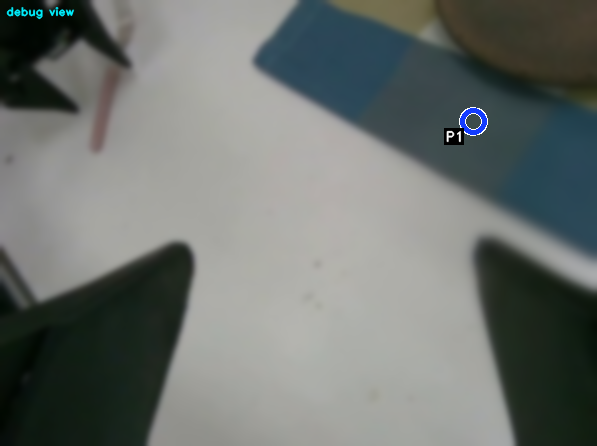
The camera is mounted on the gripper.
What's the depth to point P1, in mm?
I'd say 392 mm.
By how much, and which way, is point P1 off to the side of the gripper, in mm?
Around 104 mm right.
